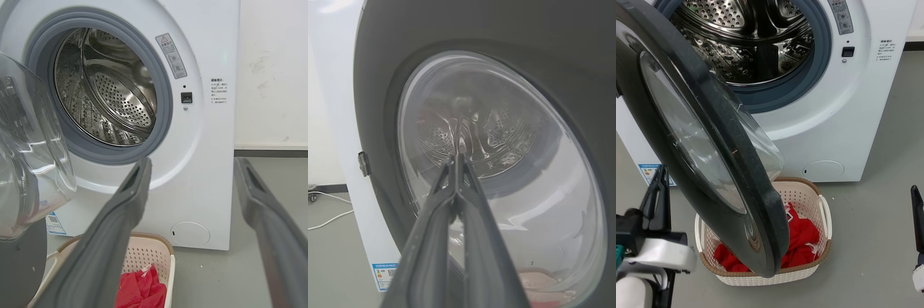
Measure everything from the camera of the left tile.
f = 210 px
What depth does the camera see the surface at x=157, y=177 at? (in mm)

544 mm

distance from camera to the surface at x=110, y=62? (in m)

0.807 m

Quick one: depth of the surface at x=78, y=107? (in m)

0.798 m

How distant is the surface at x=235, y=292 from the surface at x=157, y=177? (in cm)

36.9 cm

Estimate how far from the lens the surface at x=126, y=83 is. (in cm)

84.2 cm

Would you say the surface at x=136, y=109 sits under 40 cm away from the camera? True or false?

false

